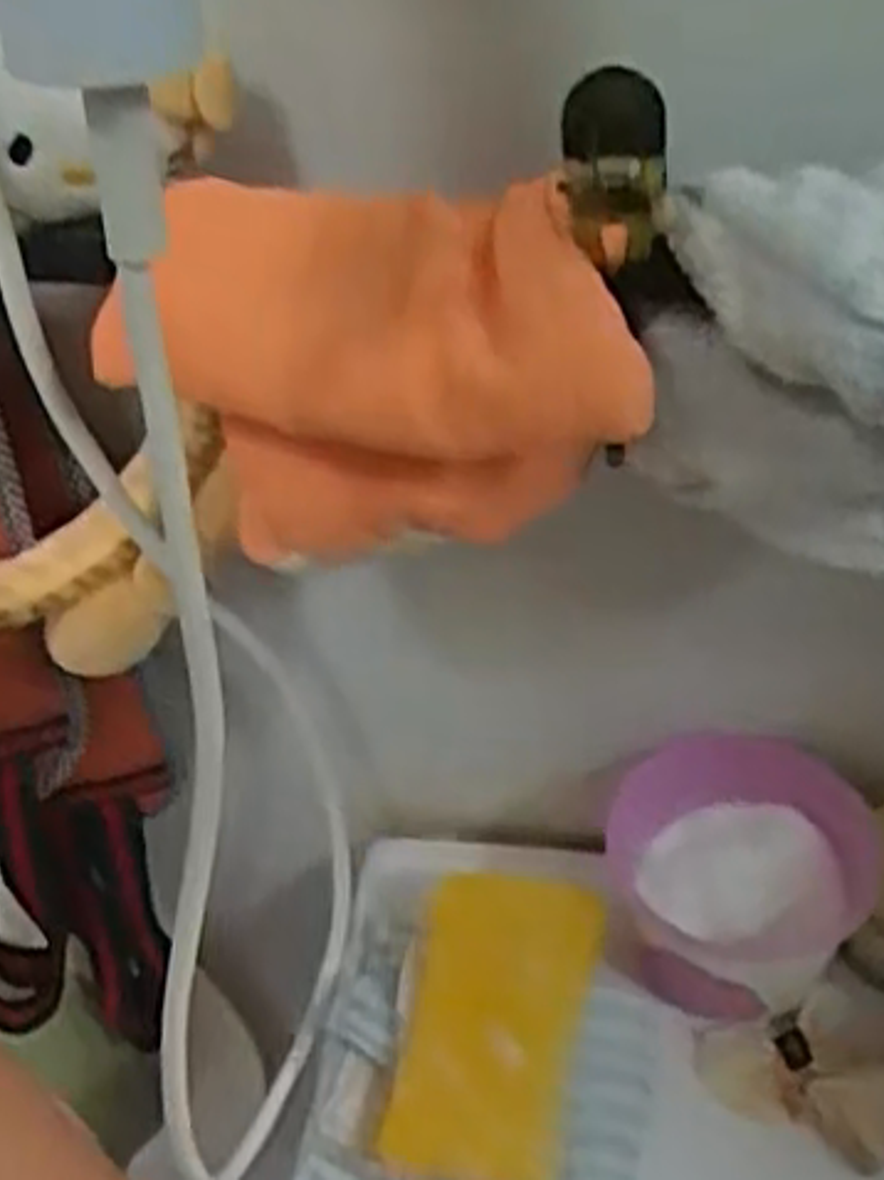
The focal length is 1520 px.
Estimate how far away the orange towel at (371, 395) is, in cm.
37.1
